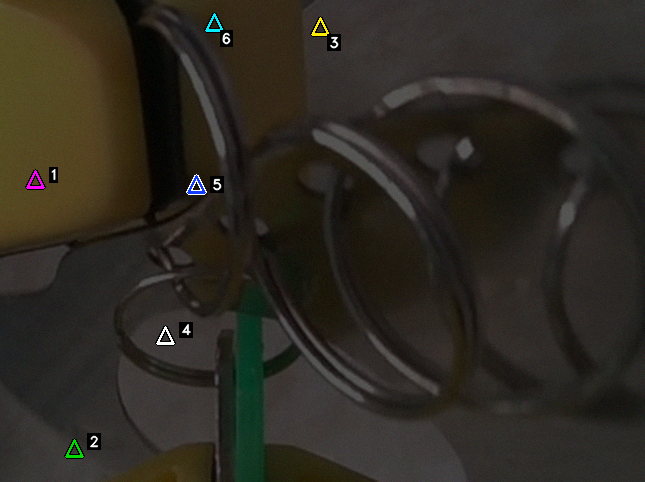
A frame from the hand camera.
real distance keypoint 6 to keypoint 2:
0.433 m
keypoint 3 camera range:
0.651 m
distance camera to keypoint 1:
0.059 m
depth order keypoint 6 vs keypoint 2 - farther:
Keypoint 2
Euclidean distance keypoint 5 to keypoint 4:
0.430 m
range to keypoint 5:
0.062 m
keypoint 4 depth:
0.477 m
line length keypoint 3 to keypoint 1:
0.619 m
